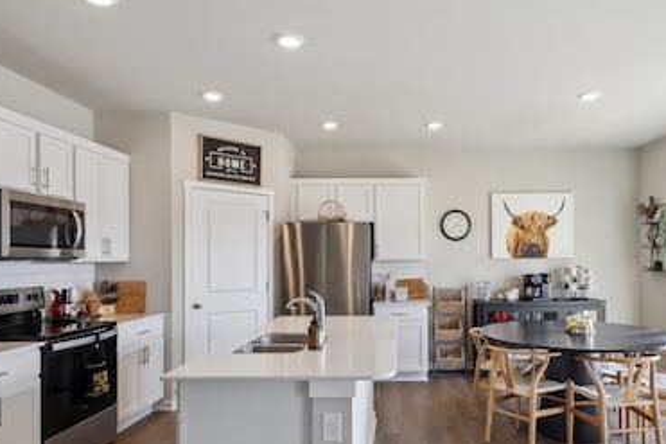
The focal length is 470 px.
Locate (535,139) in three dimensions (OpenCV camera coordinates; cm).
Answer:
(228, -91, 500)

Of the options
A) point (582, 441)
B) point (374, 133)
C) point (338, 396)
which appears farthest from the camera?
point (374, 133)

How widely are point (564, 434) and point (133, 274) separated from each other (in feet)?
12.7

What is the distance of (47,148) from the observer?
364 centimetres

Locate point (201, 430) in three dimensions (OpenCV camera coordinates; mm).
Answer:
(-563, 932, 2112)

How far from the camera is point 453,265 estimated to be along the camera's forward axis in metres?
5.50

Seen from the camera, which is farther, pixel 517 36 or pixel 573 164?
pixel 573 164

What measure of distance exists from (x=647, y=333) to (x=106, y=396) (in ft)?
13.2

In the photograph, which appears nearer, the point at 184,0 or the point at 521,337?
the point at 184,0

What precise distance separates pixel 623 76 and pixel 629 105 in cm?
74

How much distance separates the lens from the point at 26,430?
9.28ft

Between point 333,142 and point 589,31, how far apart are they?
3.26 meters

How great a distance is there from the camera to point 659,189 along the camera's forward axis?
481 centimetres

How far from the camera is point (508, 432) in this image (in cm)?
336

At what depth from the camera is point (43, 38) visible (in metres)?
3.20

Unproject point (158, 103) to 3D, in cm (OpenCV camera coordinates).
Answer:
(-141, -97, 434)

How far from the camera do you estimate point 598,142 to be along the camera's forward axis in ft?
16.7

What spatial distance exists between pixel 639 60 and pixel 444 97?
4.72 feet

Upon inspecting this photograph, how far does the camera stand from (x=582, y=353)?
2853 millimetres

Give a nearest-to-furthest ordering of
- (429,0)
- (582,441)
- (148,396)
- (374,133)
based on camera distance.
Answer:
(429,0) → (582,441) → (148,396) → (374,133)

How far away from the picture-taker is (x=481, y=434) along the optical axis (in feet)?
11.0

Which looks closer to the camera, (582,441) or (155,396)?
(582,441)

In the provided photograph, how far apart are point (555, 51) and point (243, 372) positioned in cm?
263
